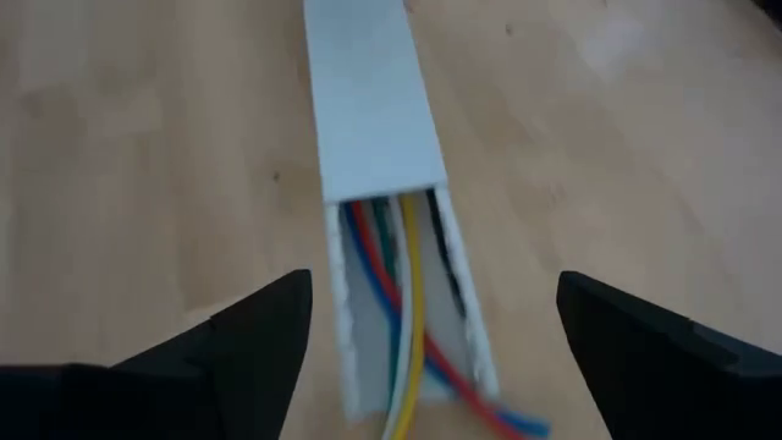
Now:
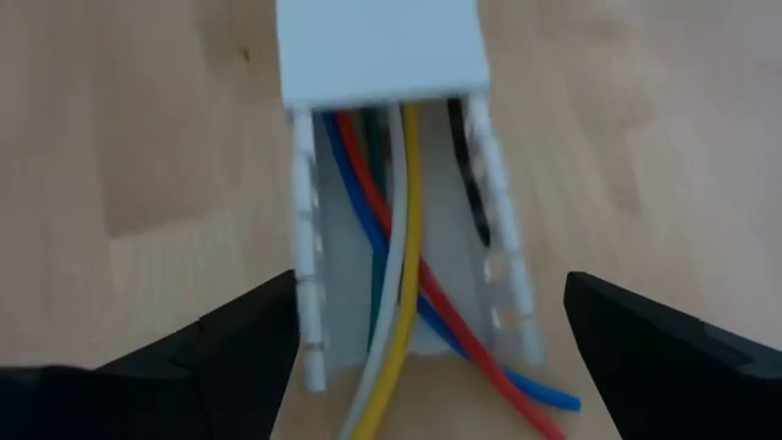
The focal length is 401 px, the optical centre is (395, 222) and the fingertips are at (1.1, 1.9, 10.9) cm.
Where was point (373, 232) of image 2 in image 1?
[387, 306]
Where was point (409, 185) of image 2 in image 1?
[411, 264]
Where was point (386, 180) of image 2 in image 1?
[394, 264]
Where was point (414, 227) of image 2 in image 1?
[418, 303]
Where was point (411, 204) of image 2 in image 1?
[414, 281]
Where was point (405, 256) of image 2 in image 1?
[413, 323]
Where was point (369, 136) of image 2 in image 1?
[378, 225]
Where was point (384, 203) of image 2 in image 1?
[394, 284]
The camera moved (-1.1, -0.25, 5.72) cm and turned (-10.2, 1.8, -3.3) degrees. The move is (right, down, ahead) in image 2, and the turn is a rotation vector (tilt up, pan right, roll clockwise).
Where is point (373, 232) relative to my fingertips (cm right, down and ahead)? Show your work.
In image 1: (387, 306)
Lens distortion: small
With the camera's turn undone = (387, 306) rotated by (10.2, -1.8, 3.3) degrees = (372, 233)
Disparity in x = 372 - 373 = -1 px, too small to triangulate
Depth by eye ≈ 12.8 cm
Right of the camera = (x - centre x) × depth / focal length = (373 - 395) × 12.8 / 401 = -0.7 cm
Down from the camera = (y - centre y) × depth / focal length = (232 - 222) × 12.8 / 401 = 0.3 cm
From the fingertips = (right, down, depth) - fingertips = (-0.7, 0.3, 12.8) - (1.1, 1.9, 10.9) = (-1.8, -1.6, 1.9) cm
Is that point where the fingertips would close? no
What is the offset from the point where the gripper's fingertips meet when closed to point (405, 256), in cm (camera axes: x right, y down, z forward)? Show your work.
In image 1: (413, 323)
Lens distortion: small
With the camera's turn undone = (413, 323) rotated by (10.2, -1.8, 3.3) degrees = (396, 250)
Disparity in x = 396 - 405 = -9 px, too small to triangulate
Depth by eye ≈ 12.3 cm
Right of the camera = (x - centre x) × depth / focal length = (405 - 395) × 12.3 / 401 = 0.3 cm
Down from the camera = (y - centre y) × depth / focal length = (256 - 222) × 12.3 / 401 = 1.0 cm
From the fingertips = (right, down, depth) - fingertips = (0.3, 1.0, 12.3) - (1.1, 1.9, 10.9) = (-0.8, -0.9, 1.4) cm
Is that point where the fingertips would close? no
